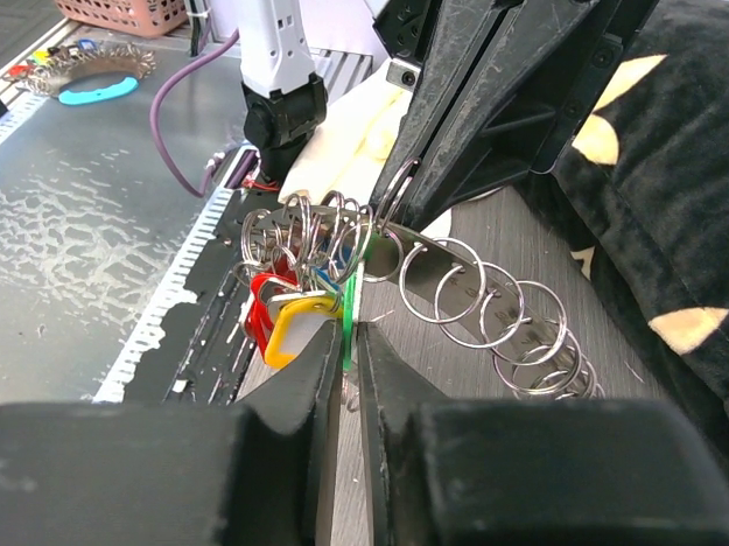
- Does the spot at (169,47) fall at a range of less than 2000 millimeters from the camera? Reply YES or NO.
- YES.
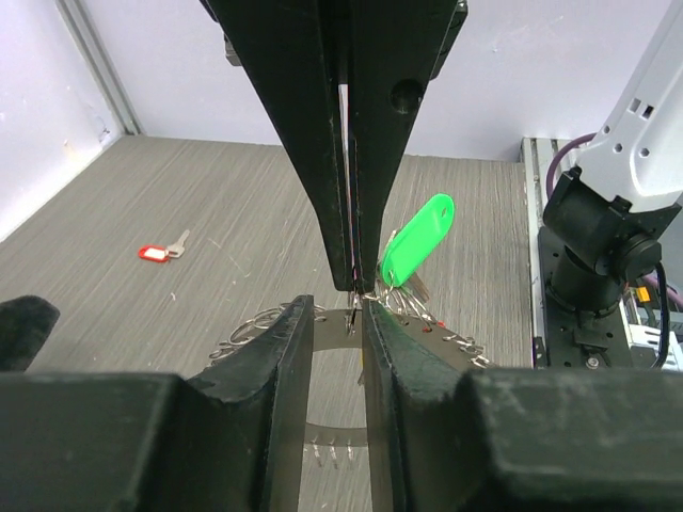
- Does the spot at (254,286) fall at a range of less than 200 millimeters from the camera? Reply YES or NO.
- NO.
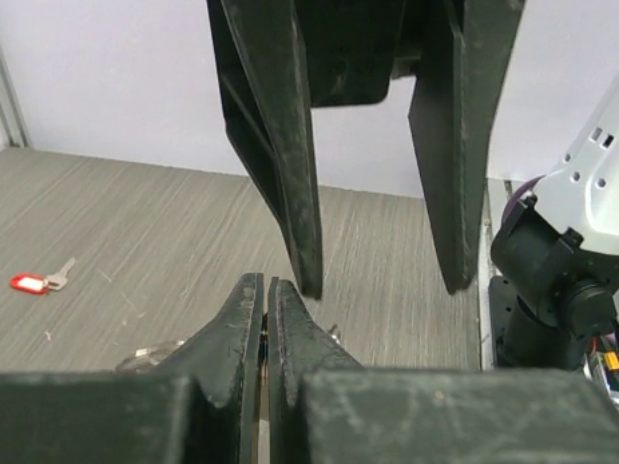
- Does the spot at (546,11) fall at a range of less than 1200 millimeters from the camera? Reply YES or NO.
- YES.
